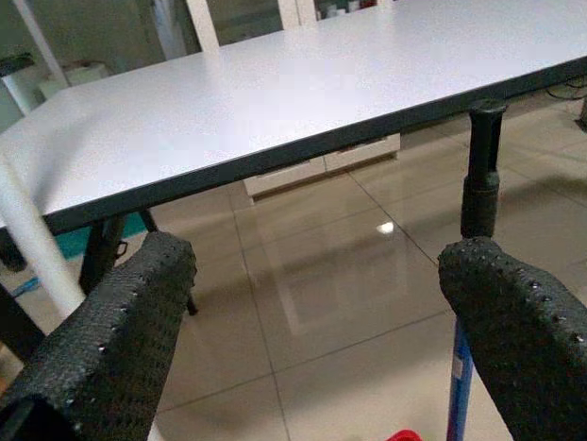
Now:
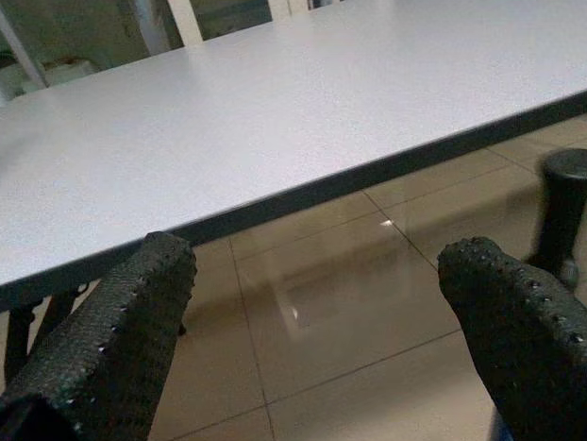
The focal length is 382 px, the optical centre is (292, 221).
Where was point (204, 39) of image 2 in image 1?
[220, 44]
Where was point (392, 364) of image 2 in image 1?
[388, 338]
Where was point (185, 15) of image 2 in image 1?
[204, 22]
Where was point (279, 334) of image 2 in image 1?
[285, 314]
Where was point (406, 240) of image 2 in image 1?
[404, 234]
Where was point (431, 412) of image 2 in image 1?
[423, 378]
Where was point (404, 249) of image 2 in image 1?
[400, 241]
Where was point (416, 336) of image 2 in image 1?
[411, 315]
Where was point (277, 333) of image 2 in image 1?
[283, 313]
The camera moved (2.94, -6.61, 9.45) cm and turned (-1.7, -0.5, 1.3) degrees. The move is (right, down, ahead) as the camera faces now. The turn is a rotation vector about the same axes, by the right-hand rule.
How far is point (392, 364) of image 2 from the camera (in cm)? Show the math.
In image 1: (388, 338)
Lens distortion: small
Without the rotation = (388, 338) rotated by (1.7, 0.5, -1.3) degrees = (393, 324)
Disparity in y = 324 − 364 = -40 px
Pixels from centre = 324 − 221 = 103 px
Depth = (focal length × move down − pixels from centre × move ahead) ÷ disparity = (382 × (-6.61) − 103 × 9.45) ÷ (-40) = (-2525.02 − 973.35) ÷ (-40) = -3498.37 ÷ (-40) = 87.5 cm
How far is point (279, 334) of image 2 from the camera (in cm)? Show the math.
In image 1: (285, 314)
Lens distortion: small
Without the rotation = (285, 314) rotated by (1.7, 0.5, -1.3) degrees = (290, 302)
Disparity in y = 302 − 334 = -32 px
Pixels from centre = 302 − 221 = 81 px
Depth = (focal length × move down − pixels from centre × move ahead) ÷ disparity = (382 × (-6.61) − 81 × 9.45) ÷ (-32) = (-2525.02 − 765.45) ÷ (-32) = -3290.47 ÷ (-32) = 102.8 cm
